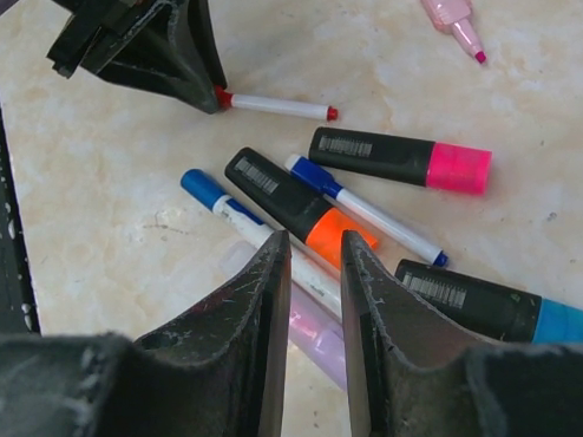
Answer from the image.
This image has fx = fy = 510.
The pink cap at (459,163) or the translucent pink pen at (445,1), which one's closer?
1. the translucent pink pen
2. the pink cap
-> 2.
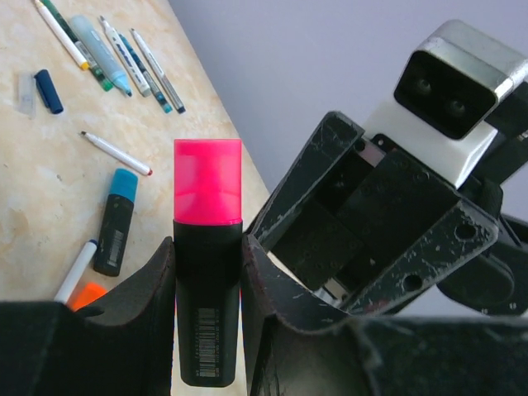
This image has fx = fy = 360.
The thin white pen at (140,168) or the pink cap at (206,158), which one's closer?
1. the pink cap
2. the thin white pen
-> 1.
